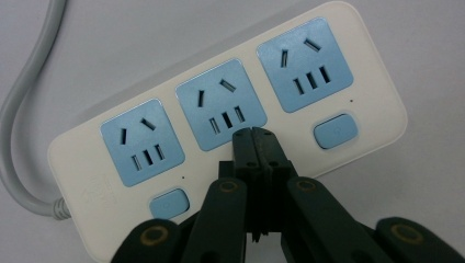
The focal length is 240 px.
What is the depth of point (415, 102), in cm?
13.2
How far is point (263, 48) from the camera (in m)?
0.11
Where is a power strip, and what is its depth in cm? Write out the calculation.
Pixel: (301, 84)
Edge pixels: (68, 206), (381, 62)
Size in the image = sqrt((381 - 68)^2 + (206 - 62)^2) = 345 px
True size ≈ 16.4 cm
Distance = focal length * true size / size in the image = 240 * 16.4 / 345 = 11.4 cm
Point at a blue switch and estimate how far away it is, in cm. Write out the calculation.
Pixel: (336, 130)
Edge pixels: (317, 140), (354, 123)
Size in the image = sqrt((354 - 317)^2 + (140 - 123)^2) = 41 px
True size ≈ 1.8 cm
Distance = focal length * true size / size in the image = 240 * 1.8 / 41 = 10.5 cm
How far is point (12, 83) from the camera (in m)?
0.15
